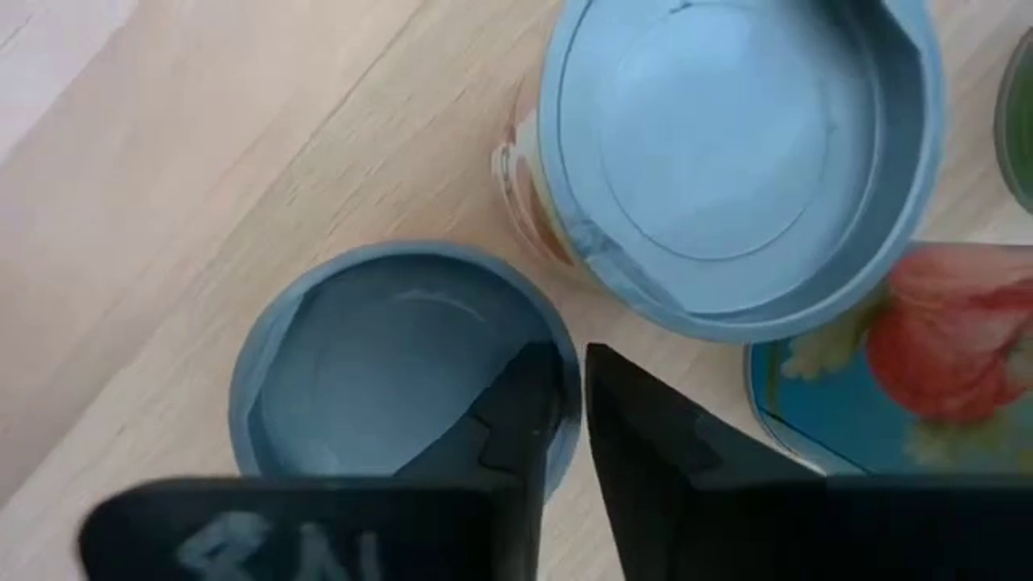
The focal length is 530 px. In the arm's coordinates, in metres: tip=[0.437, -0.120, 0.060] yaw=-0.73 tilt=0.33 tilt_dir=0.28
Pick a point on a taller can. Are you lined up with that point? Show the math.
Taller can: at (743, 147)
Spot straight below the gripper: (563, 381)
Gap right in the picture ≈ 0.020 m
Gap up in the picture ≈ 0.044 m
Picture right, in the arm's axes = (cos(yaw), sin(yaw)) = (cos(-0.73), sin(-0.73)) = (0.745, -0.667)
Picture up, in the arm's axes = (-sin(yaw), cos(yaw)) = (0.667, 0.745)
Move = gap right × picture right + gap up × picture up = 0.020 × (0.745, -0.667) + 0.044 × (0.667, 0.745) = (0.044, 0.019) m
New position = tip + move = (0.437, -0.120) + (0.044, 0.019) = (0.481, -0.101) m
Distance to move = √(0.044² + 0.019²) = 0.048 m
Lined up (within 0.02 m)? 0.048 ≥ 0.02, so no
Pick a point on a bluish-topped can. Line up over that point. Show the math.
Bluish-topped can: at (710, 146)
Spot straight below the gripper: (563, 381)
Gap right in the picture ≈ 0.015 m
Gap up in the picture ≈ 0.043 m
Picture right, in the arm's axes = (cos(yaw), sin(yaw)) = (cos(-0.73), sin(-0.73)) = (0.745, -0.667)
Picture up, in the arm's axes = (-sin(yaw), cos(yaw)) = (0.667, 0.745)
Move = gap right × picture right + gap up × picture up = 0.015 × (0.745, -0.667) + 0.043 × (0.667, 0.745) = (0.040, 0.022) m
New position = tip + move = (0.437, -0.120) + (0.040, 0.022) = (0.477, -0.098) m
Distance to move = √(0.040² + 0.022²) = 0.046 m
Lined up already (within 0.02 m)? 0.046 ≥ 0.02, so no
